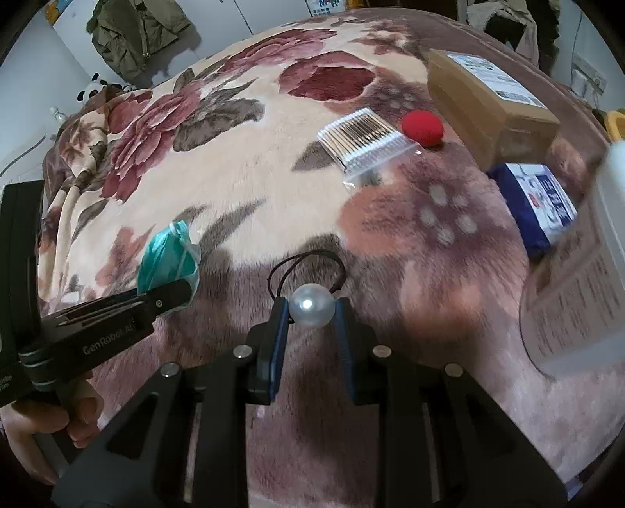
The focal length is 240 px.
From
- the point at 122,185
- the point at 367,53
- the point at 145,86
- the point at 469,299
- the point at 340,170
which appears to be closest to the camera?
the point at 469,299

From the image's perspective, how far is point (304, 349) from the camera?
17.4 cm

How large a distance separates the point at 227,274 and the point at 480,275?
0.218 m

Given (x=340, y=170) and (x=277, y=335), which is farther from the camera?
(x=340, y=170)

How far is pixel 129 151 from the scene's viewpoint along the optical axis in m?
0.583

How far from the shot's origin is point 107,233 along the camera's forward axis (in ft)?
1.250

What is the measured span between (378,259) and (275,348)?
0.124 metres

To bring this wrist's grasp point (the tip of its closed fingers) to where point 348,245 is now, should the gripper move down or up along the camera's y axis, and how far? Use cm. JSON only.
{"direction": "up", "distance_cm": 4.0}

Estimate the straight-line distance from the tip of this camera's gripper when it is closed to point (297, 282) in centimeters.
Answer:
7.0

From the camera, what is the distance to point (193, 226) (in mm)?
255

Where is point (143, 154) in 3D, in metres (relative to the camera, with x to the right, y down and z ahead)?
(-0.452, -0.259, 0.508)

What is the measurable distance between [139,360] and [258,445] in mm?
192

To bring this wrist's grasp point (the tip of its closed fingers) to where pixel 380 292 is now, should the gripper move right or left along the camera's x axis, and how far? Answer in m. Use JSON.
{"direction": "right", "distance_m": 0.052}

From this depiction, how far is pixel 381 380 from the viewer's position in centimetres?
6.5

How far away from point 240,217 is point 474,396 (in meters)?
0.245

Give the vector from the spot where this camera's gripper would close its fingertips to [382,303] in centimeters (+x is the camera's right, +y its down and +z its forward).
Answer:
(5.3, 0.3, 3.9)

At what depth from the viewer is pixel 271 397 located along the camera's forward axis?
2.47 inches

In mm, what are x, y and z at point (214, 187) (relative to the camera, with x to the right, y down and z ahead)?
(-116, -76, 275)

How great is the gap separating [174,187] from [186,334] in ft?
0.815

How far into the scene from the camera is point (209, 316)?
8.47 inches

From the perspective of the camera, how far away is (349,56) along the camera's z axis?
340 millimetres

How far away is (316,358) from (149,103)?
1121 mm

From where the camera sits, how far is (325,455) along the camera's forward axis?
12.4 cm

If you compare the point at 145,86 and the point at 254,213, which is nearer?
the point at 254,213

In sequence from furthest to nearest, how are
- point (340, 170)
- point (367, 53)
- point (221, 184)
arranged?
point (367, 53) → point (221, 184) → point (340, 170)

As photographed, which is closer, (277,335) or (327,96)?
(277,335)

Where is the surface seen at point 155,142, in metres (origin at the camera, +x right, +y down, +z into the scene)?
(-0.414, -0.288, 0.506)
